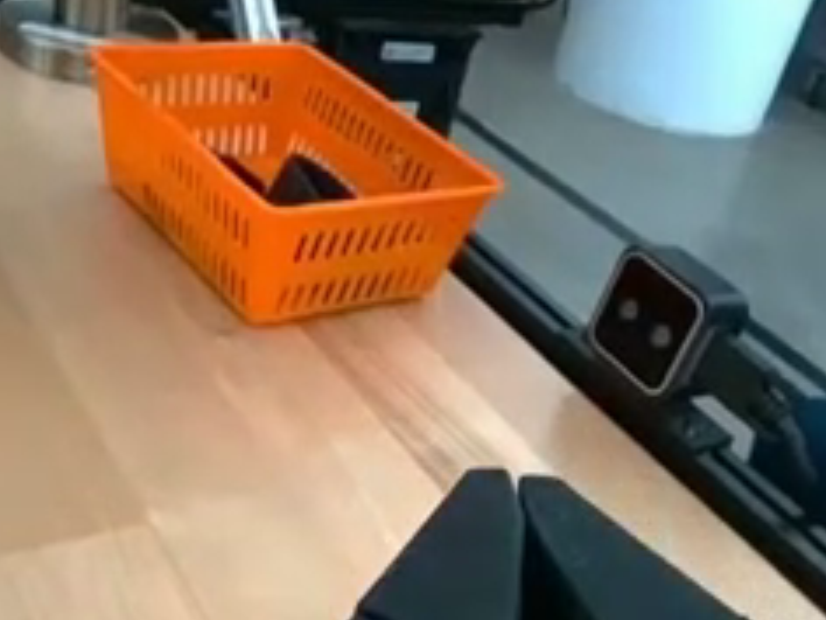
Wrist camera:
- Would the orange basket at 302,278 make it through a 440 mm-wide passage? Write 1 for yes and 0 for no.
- 1
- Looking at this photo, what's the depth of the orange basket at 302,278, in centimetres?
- 44.4 cm
